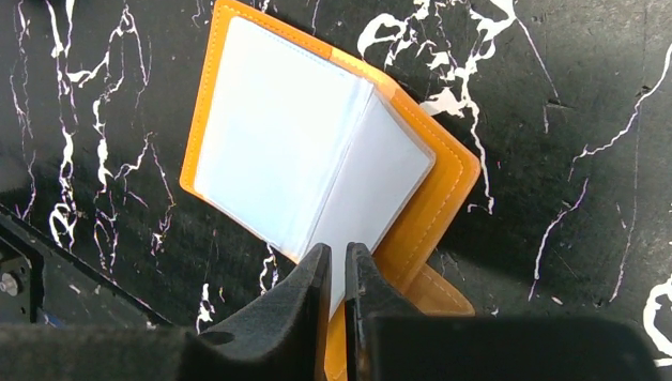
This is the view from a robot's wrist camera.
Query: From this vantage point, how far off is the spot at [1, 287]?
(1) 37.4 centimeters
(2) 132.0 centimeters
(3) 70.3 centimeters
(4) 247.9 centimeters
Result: (1) 37.4 centimeters
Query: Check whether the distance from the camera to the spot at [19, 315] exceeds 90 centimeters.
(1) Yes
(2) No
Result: (2) No
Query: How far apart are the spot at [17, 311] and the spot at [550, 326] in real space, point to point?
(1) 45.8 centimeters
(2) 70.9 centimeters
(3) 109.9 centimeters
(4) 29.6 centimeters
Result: (1) 45.8 centimeters
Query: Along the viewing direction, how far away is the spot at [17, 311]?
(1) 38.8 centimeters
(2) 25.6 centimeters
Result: (1) 38.8 centimeters
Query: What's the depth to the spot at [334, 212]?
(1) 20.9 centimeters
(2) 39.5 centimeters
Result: (1) 20.9 centimeters
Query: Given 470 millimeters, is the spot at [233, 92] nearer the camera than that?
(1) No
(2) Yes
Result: (2) Yes
